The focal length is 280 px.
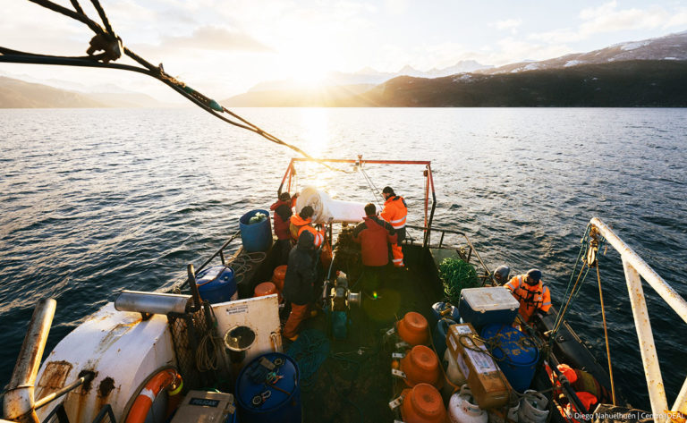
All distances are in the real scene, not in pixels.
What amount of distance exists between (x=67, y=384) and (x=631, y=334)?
17.7 m

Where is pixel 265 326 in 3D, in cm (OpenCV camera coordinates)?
(-132, 194, 464)

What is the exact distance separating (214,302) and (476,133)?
72.5 metres

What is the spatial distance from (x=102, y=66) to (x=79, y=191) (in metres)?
30.5

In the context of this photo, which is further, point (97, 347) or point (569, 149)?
point (569, 149)

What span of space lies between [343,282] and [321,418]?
265cm

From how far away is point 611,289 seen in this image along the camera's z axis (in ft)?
46.0

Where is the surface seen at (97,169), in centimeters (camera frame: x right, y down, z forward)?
(-2849, -486, 3192)

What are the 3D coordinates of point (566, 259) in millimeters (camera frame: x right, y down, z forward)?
(12981, 2810, 16062)

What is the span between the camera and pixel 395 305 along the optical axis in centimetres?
758

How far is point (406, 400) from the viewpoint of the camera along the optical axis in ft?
14.7

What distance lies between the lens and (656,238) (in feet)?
58.8

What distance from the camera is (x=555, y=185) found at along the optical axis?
27719mm

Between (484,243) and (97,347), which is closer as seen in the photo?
(97,347)

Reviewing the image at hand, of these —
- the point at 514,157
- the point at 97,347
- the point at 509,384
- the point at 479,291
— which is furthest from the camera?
the point at 514,157

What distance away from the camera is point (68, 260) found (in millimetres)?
15055

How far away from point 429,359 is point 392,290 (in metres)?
3.17

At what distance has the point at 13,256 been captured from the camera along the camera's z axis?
15.2m

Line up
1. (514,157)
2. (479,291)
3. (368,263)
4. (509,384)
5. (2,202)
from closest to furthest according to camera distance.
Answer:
(509,384) < (479,291) < (368,263) < (2,202) < (514,157)

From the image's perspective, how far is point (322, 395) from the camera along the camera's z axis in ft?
17.4

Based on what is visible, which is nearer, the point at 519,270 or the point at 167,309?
the point at 167,309

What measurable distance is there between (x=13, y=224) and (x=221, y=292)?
2302cm

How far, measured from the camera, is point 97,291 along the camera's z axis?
43.4ft
